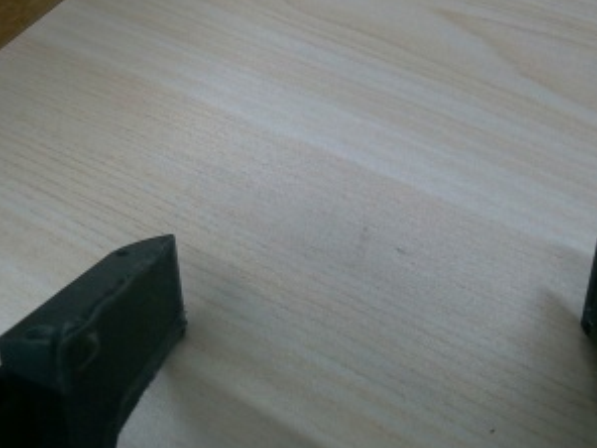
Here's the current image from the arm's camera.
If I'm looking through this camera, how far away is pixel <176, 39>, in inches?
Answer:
5.8 inches
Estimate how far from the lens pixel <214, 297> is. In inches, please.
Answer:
4.1 inches
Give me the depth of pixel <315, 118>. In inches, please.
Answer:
5.0 inches
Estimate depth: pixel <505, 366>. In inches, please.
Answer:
3.5 inches
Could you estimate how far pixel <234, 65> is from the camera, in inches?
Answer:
5.5 inches
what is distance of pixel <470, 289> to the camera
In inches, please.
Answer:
3.9 inches
